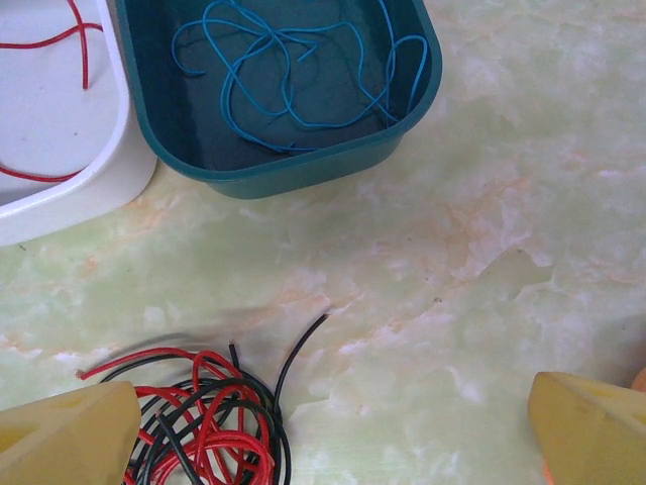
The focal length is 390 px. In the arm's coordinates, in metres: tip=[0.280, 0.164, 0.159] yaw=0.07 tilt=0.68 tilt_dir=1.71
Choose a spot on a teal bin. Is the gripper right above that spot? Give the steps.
Teal bin: at (185, 128)
Going straight down, the gripper lands at: (345, 364)
Error right in the picture ≈ -0.100 m
Error up in the picture ≈ 0.150 m
Picture right, in the arm's axes = (cos(yaw), sin(yaw)) = (cos(0.07), sin(0.07)) = (0.998, 0.070)
Picture up, in the arm's axes = (-sin(yaw), cos(yaw)) = (-0.070, 0.998)
Move = error right × picture right + error up × picture up = -0.100 × (0.998, 0.070) + 0.150 × (-0.070, 0.998) = (-0.110, 0.143) m
Goal = tip + move = (0.280, 0.164) + (-0.110, 0.143) = (0.170, 0.307) m
Length of the move = √((-0.110)² + 0.143²) = 0.180 m
Lined up (within 0.02 m)? 0.180 ≥ 0.02, so no
